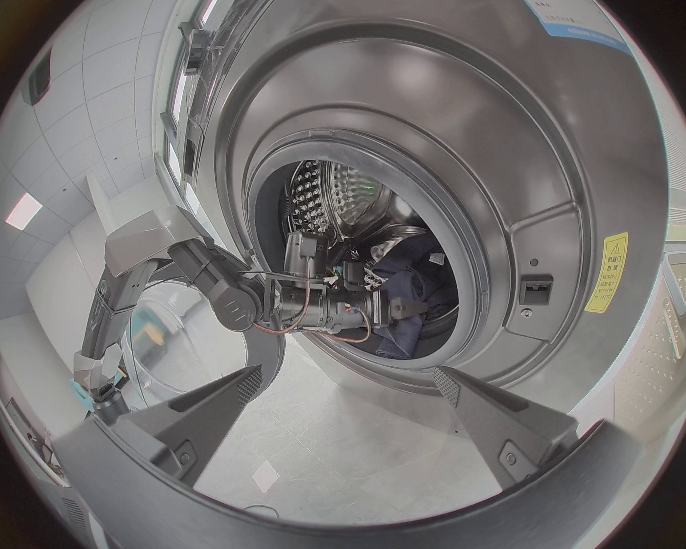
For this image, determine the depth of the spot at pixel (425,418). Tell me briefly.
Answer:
About 33.4 centimetres.
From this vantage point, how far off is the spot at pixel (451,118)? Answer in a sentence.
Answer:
It's roughly 6.7 centimetres from the lens.
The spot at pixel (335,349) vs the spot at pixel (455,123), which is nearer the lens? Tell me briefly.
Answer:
Going with the spot at pixel (455,123).
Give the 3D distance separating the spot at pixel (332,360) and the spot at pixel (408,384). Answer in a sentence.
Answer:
I'd say 20.0 centimetres.
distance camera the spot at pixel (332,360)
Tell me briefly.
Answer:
Estimated at 42.2 centimetres.
